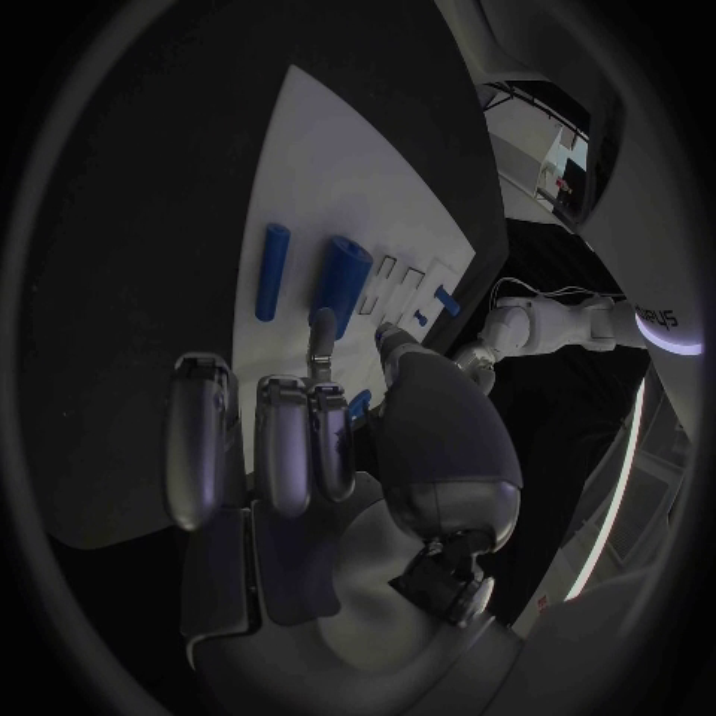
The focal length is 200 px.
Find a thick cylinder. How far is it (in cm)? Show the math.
Pixel: (346, 282)
Opposite edges: (317, 279), (359, 295)
Span in the image = √((359 - 317)² + (295 - 279)²) = 45 px
Real span ≈ 3.1 cm
Distance = focal length · real span / span in the image = 200 · 3.1 / 45 = 13.8 cm
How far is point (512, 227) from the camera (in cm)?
95.4
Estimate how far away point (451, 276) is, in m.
0.304
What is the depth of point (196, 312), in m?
0.106
